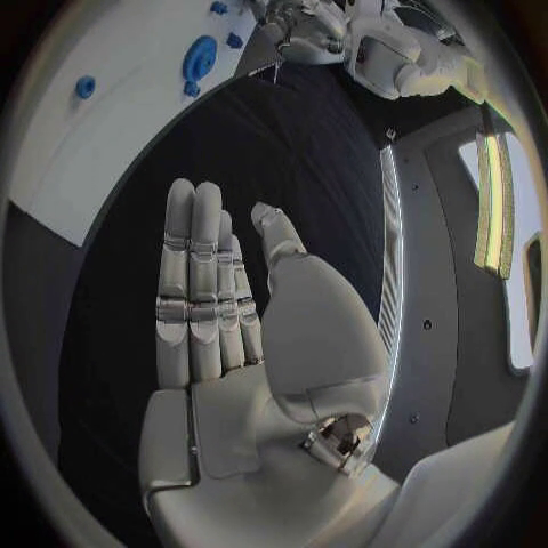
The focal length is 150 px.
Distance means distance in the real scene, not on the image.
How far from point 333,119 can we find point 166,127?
61.70 inches

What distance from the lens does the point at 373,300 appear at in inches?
46.39

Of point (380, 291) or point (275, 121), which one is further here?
point (380, 291)

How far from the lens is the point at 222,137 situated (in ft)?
1.87

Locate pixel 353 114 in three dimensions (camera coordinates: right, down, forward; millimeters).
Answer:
(1089, -1659, 1410)

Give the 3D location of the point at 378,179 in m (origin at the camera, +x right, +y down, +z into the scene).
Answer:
(1.396, -0.963, 1.539)

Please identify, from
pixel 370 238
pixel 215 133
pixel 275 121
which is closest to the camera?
pixel 215 133

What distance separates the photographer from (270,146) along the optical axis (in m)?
0.71

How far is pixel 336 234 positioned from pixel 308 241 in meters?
0.27

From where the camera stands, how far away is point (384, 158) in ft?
5.93

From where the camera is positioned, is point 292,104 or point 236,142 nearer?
point 236,142

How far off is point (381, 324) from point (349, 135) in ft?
5.15

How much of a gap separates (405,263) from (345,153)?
3.701 ft

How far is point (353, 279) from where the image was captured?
101.0 centimetres

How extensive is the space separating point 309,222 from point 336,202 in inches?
12.87

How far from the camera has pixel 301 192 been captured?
812 millimetres

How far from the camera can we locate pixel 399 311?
3.896 ft

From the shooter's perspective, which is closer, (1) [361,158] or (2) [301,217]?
(2) [301,217]

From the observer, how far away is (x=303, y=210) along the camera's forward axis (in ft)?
2.65

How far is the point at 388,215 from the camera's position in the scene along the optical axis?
148.5 centimetres

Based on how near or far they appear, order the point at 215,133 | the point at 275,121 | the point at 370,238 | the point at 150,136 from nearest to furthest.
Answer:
the point at 150,136, the point at 215,133, the point at 275,121, the point at 370,238

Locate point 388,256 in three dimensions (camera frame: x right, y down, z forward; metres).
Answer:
(1.276, -0.145, 1.352)

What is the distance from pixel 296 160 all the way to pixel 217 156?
1.546 feet
